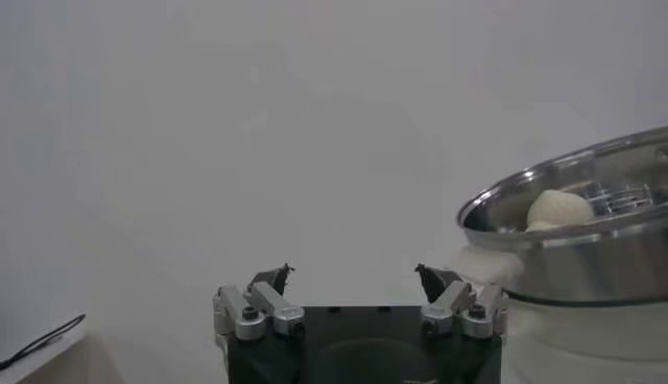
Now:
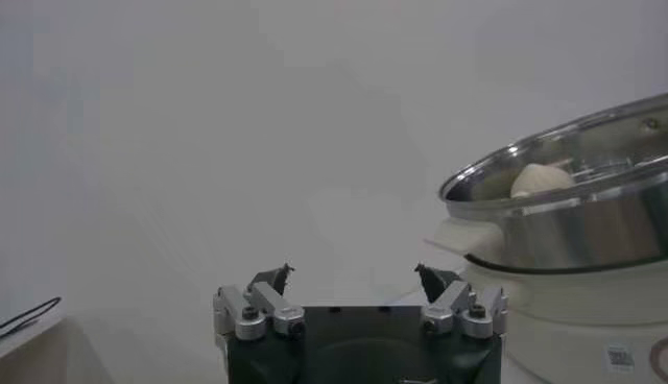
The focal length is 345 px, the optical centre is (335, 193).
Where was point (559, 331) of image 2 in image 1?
[581, 362]
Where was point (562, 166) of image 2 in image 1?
[578, 191]
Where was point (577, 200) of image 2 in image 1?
[598, 236]
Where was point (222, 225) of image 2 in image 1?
[241, 245]
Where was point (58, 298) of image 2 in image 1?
[83, 316]
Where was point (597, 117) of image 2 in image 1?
[613, 143]
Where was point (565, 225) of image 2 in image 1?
[585, 260]
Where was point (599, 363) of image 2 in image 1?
out of view
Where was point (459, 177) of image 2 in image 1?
[476, 202]
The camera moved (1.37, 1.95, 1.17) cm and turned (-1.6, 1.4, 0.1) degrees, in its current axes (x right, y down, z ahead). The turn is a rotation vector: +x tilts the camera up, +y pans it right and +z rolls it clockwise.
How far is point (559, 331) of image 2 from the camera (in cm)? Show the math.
Match in image 1: (581, 362)
Lens distortion: small
Corrected for the turn = (581, 362) rotated by (1.6, -1.4, -0.1) degrees = (566, 347)
Shift in y = 347 - 331 = 16 px
Pixels from centre = 347 - 193 = 154 px
Depth = (focal length * move down - pixels from centre * move ahead) / shift = (345 * 1.95 - 154 * 1.17) / 16 = (672.75 - 180.18) / 16 = 492.57 / 16 = 30.8 cm
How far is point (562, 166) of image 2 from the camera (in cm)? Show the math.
Match in image 1: (578, 191)
Lens distortion: small
Corrected for the turn = (578, 191) rotated by (1.6, -1.4, -0.1) degrees = (566, 181)
Shift in y = 181 - 166 = 15 px
Pixels from centre = 181 - 193 = -12 px
Depth = (focal length * move down - pixels from centre * move ahead) / shift = (345 * 1.95 - (-12) * 1.17) / 15 = (672.75 - (-14.04)) / 15 = 686.79 / 15 = 45.8 cm
